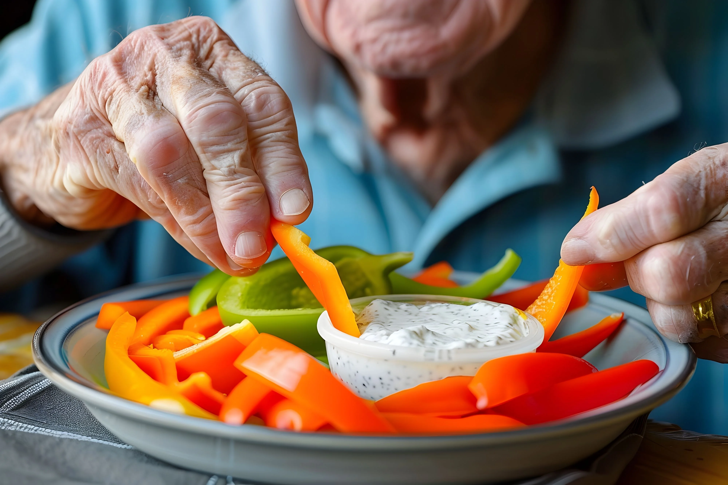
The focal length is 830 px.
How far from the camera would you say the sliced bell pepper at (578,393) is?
268 millimetres
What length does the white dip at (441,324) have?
63 millimetres
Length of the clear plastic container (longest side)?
72 millimetres
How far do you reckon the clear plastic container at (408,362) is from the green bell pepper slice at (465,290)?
114 millimetres
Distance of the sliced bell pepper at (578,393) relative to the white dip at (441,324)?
60 millimetres
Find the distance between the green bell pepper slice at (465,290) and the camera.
383 millimetres
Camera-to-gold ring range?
297 millimetres
